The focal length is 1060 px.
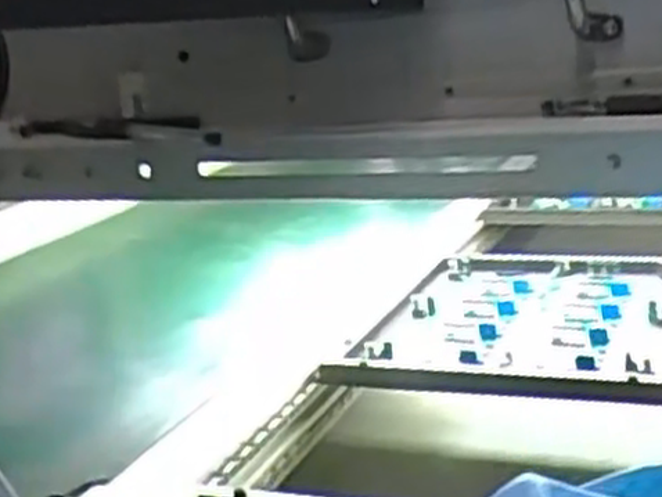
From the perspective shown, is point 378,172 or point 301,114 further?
point 301,114

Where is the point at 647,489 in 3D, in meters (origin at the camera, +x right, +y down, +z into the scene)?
(0.095, 0.072, 0.319)

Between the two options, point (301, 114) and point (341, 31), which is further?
point (301, 114)

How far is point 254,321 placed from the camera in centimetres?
91.9

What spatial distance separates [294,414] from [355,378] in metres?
0.050

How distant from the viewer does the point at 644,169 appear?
51.1 cm

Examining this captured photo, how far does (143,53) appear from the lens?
0.647m

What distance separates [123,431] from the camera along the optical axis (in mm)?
896

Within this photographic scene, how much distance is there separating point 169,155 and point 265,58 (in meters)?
0.083

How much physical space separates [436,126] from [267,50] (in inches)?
4.71

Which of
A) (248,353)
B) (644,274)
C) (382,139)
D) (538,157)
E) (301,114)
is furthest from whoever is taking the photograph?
(248,353)

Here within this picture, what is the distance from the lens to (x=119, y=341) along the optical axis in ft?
2.906

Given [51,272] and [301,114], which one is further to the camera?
[51,272]

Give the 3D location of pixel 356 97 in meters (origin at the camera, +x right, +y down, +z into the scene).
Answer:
(0.015, -0.090, 0.628)

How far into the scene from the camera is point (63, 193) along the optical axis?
0.661 metres

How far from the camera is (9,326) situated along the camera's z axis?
33.56 inches

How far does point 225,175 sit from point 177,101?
0.094m

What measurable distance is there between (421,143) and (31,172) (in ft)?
0.826

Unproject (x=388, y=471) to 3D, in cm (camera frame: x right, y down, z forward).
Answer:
(4.4, 17.0, 81.7)

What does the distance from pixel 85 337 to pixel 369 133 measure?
0.394m

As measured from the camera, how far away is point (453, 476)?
82.2 centimetres

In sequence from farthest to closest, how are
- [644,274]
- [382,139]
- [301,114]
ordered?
[644,274]
[301,114]
[382,139]

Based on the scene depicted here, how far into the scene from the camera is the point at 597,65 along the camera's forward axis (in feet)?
1.832
